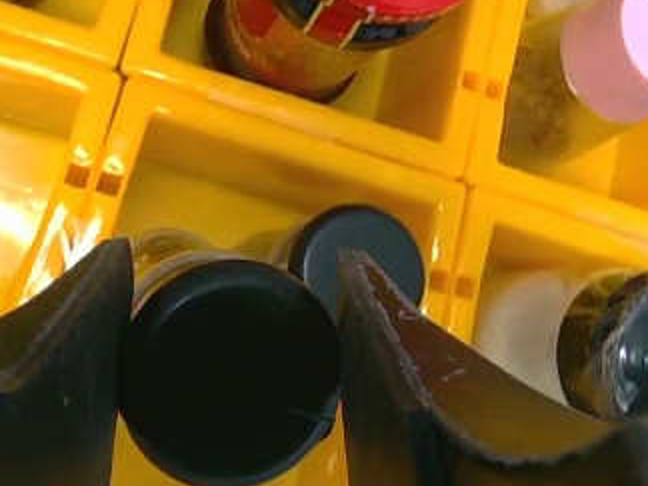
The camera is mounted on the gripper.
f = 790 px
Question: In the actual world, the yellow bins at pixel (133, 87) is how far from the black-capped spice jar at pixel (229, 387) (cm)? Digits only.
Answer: 13

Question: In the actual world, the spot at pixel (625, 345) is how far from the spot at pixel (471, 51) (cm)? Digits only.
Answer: 11

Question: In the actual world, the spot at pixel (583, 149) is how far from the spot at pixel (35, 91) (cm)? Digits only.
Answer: 21

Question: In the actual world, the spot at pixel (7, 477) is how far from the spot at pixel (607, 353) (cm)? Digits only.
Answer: 20

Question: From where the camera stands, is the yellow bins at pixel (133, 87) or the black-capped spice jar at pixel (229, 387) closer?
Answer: black-capped spice jar

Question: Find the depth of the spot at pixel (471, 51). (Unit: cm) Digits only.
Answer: 27

